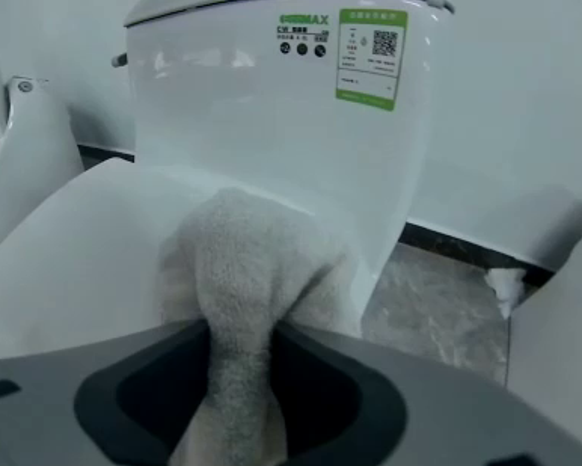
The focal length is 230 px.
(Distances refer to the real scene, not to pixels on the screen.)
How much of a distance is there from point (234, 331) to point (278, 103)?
0.196 meters

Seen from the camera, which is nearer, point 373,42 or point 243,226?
point 243,226

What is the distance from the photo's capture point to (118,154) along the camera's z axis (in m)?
0.872

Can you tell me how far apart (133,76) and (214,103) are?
0.148m

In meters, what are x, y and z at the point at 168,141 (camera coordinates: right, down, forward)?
(-0.169, -0.129, 0.271)

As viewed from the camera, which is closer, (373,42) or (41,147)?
(373,42)

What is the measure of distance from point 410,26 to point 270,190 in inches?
7.90

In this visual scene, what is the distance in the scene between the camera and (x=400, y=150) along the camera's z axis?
17.3cm

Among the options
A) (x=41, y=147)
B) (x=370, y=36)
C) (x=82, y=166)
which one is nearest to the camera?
(x=370, y=36)

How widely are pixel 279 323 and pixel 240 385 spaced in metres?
0.035

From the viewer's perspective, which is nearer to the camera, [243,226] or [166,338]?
[166,338]

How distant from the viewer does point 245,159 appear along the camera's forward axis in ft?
0.818

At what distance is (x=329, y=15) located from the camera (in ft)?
0.435

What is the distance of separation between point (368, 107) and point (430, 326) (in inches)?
25.11

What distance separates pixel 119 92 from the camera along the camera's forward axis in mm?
590

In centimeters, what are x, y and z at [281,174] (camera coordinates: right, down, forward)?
(-1.0, -6.4, 24.2)

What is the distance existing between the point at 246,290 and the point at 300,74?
0.181 meters

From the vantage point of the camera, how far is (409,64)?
0.430ft

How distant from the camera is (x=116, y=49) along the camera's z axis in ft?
1.481

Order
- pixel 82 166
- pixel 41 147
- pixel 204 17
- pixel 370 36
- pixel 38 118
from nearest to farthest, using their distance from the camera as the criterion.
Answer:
pixel 370 36 → pixel 204 17 → pixel 38 118 → pixel 41 147 → pixel 82 166

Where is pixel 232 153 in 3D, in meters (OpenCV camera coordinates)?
(-0.066, -0.094, 0.249)

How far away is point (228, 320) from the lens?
0.097 meters

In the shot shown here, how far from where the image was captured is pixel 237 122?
225mm
